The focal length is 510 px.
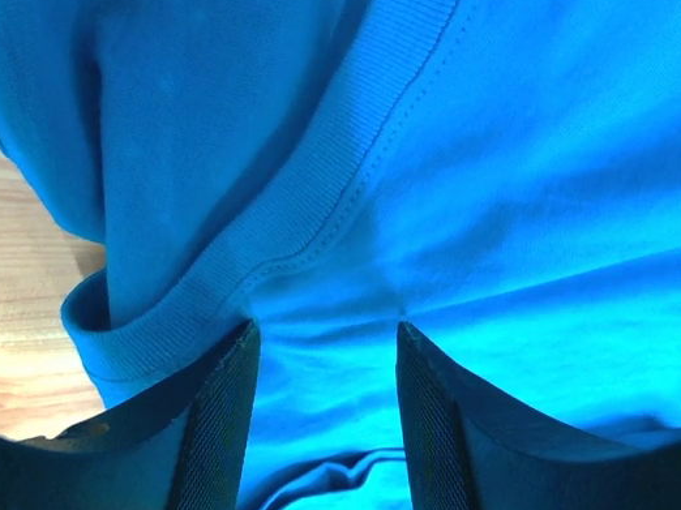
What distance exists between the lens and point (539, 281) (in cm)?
14.9

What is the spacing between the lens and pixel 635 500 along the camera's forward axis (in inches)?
1.59

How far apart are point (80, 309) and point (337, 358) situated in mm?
71

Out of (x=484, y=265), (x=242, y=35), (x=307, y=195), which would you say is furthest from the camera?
(x=484, y=265)

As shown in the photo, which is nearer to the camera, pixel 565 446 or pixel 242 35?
pixel 565 446

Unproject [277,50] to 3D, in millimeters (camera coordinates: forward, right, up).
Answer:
(93, -12, 37)

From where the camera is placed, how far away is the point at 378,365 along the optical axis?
0.163 meters

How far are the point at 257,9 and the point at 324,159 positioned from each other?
3.1cm

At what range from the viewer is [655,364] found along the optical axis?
0.680 ft

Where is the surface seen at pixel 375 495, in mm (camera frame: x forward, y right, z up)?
(228, 16, -109)

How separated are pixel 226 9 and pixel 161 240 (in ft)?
0.161

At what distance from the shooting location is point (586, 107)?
0.118 metres

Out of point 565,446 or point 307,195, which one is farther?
point 307,195

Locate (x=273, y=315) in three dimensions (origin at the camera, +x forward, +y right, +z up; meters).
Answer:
(0.131, -0.017, -0.016)

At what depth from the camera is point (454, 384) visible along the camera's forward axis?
10.0 centimetres

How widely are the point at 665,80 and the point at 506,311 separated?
0.075 metres

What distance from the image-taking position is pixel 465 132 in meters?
0.113

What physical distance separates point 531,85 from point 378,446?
0.488 ft

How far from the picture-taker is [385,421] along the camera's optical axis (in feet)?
0.626

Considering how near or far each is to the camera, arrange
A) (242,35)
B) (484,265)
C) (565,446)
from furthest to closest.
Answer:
(484,265)
(242,35)
(565,446)

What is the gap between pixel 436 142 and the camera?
0.113 meters

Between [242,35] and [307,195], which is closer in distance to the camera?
[242,35]

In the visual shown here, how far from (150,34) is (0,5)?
2.2 centimetres
